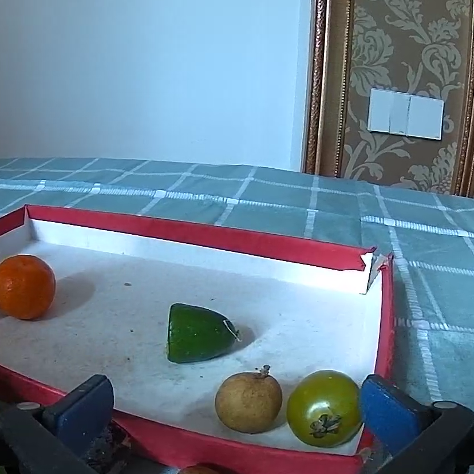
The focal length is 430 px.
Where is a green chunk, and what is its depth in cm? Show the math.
Location: (201, 335)
Edge pixels: (167, 332), (239, 336)
Size in the image = √((239 - 167)² + (336 - 332)²) = 72 px
True size ≈ 4.0 cm
Distance from the camera = focal length × true size / size in the image = 430 × 4.0 / 72 = 23.9 cm
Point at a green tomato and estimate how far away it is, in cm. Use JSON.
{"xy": [322, 407], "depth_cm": 16.8}
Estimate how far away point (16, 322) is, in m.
0.251
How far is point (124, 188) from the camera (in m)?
0.521
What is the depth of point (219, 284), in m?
0.307
